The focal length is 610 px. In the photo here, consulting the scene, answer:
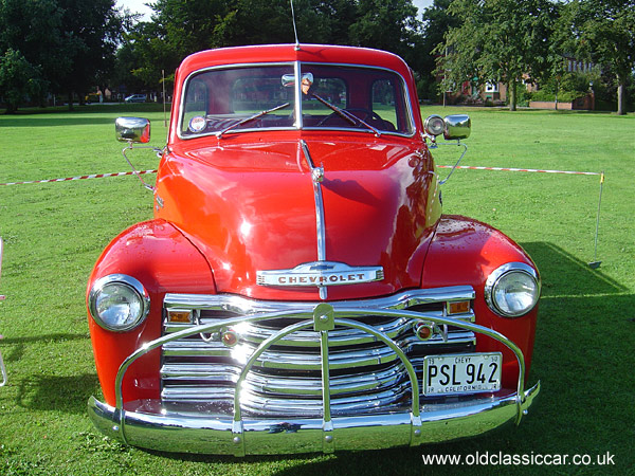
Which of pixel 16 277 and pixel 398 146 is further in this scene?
pixel 16 277

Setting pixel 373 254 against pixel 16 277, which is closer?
pixel 373 254

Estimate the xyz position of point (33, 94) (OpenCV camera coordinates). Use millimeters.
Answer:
(-23016, -11615, 49438)

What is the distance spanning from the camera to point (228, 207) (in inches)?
124

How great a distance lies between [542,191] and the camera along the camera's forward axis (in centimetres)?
1115

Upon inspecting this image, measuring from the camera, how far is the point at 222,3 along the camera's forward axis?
52.8 meters

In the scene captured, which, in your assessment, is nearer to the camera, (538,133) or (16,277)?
(16,277)

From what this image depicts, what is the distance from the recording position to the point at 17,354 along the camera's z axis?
4516 millimetres

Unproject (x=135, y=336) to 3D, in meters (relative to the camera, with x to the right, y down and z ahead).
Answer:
(-0.86, 0.47, 2.88)

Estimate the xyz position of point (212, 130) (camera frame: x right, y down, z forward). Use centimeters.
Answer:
(-75, -76, 434)

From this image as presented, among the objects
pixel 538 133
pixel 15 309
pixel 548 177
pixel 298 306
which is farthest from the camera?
pixel 538 133

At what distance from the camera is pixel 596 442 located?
3.35 metres

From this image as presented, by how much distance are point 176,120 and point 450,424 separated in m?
3.00

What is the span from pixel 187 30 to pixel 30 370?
2076 inches

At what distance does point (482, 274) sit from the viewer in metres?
3.03

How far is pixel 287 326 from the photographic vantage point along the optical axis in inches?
108

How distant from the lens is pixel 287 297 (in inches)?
109

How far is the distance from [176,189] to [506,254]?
75.3 inches

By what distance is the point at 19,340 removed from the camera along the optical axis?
15.6ft

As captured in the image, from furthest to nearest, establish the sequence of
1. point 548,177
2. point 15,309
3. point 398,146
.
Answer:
point 548,177 > point 15,309 > point 398,146

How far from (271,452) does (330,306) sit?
0.68 m

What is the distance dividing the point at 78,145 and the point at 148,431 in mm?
19632

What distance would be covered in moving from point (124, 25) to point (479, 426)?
6678cm
